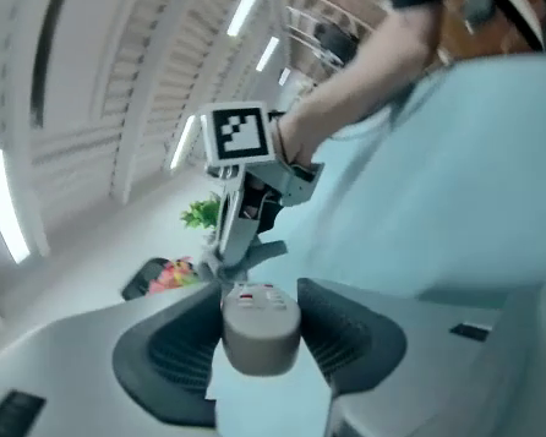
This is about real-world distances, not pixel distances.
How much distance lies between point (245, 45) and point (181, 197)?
4.596 m

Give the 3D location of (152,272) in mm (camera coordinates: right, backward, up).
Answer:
(-690, -960, -334)

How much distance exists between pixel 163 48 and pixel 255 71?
11.228 ft

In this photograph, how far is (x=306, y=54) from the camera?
414.2cm

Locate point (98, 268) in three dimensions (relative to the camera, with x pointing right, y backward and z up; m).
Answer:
(-2.707, -2.252, -0.905)

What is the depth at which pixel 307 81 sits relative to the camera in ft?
14.928

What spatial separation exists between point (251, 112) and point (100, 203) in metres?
4.250

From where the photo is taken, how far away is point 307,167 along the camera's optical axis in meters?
0.203

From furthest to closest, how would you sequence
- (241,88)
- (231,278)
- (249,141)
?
(241,88) > (231,278) > (249,141)

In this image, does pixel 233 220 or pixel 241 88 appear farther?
pixel 241 88

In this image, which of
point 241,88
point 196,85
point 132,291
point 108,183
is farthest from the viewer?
point 241,88

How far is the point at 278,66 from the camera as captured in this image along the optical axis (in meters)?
4.345

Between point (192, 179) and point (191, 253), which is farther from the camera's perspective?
point (192, 179)

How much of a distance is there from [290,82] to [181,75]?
317.0cm

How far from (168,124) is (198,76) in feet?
4.467

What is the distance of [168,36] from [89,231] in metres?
3.440

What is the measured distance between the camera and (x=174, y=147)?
4.194 m

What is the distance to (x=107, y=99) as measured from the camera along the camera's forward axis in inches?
65.70

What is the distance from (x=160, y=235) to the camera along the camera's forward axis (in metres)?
3.324

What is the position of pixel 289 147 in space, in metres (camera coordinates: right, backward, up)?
(0.018, -0.188, 0.075)

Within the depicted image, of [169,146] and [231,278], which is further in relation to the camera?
[169,146]

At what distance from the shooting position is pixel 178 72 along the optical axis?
8.817ft

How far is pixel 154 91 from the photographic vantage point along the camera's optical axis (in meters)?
2.146
